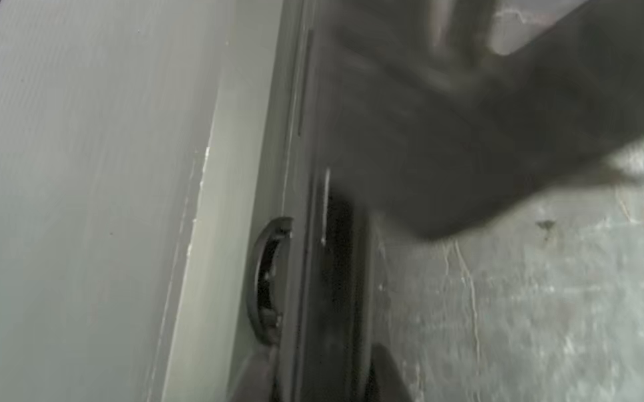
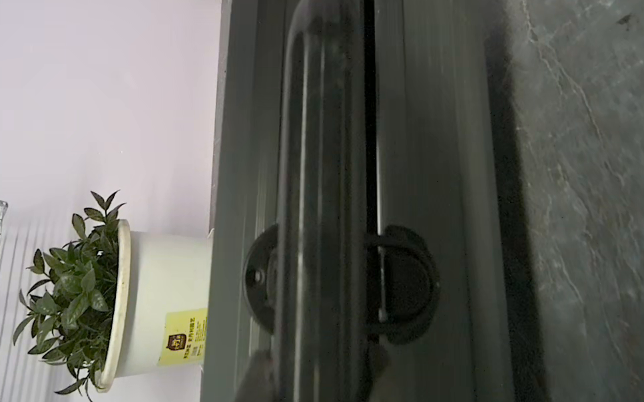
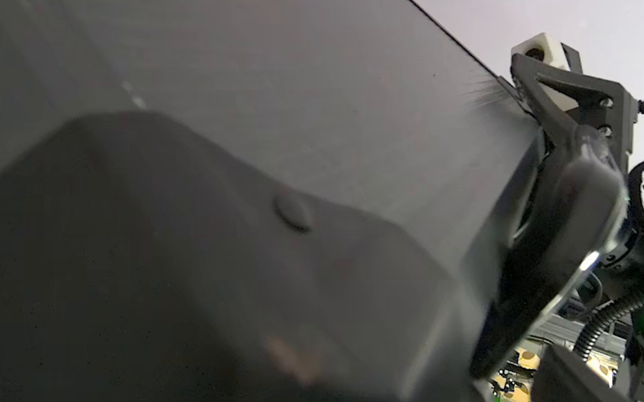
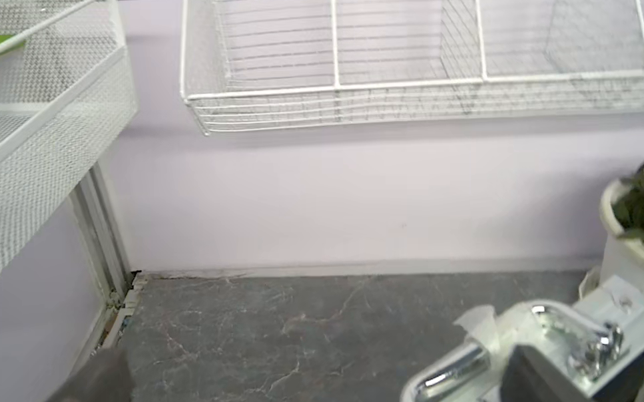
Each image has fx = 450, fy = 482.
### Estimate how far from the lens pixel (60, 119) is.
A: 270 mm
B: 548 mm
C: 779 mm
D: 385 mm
A: 270 mm

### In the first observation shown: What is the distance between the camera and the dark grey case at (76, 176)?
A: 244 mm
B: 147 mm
B: 147 mm

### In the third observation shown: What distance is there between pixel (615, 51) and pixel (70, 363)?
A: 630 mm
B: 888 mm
A: 630 mm

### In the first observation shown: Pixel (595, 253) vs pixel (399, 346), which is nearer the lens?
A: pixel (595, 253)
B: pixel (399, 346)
A: pixel (595, 253)

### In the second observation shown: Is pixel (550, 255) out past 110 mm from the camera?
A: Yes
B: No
A: Yes

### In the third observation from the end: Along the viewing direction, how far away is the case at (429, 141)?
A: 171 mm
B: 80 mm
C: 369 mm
A: 171 mm

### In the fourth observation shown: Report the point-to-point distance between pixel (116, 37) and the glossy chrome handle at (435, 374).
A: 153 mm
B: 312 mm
B: 312 mm

